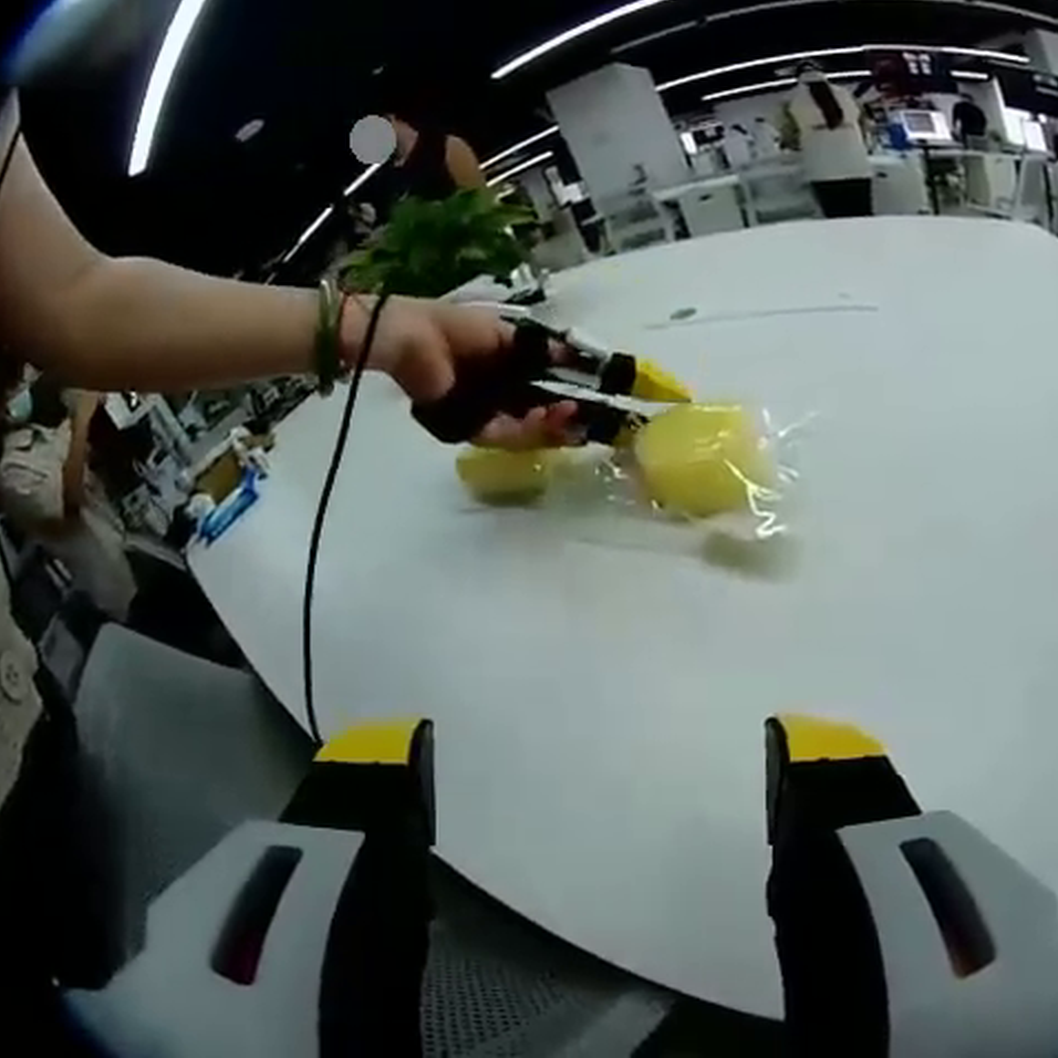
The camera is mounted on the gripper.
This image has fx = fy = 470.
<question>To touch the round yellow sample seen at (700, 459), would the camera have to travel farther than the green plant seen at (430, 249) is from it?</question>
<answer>No</answer>
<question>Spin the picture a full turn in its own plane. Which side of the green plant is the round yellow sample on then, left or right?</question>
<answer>Right</answer>
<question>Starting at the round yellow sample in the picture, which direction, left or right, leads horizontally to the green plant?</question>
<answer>Left</answer>
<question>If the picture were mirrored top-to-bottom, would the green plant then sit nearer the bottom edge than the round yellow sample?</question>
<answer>Yes</answer>
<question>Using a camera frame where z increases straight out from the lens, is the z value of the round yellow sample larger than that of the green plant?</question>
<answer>No</answer>
